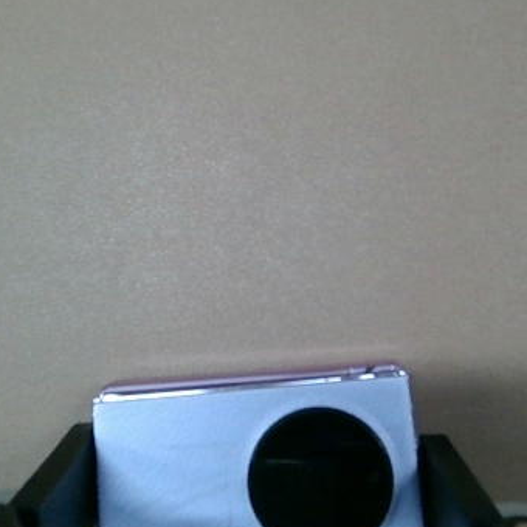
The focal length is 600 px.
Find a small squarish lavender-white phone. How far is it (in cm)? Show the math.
Pixel: (261, 487)
Endpoints: (99, 494), (417, 481)
Size in the image = sqrt((417 - 99)^2 + (494 - 481)^2) = 318 px
Real size ≈ 7.2 cm
Distance from the camera = focal length * real size / size in the image = 600 * 7.2 / 318 = 13.6 cm
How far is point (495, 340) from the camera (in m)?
0.151
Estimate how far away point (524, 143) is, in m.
0.158
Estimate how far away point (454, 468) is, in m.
0.128
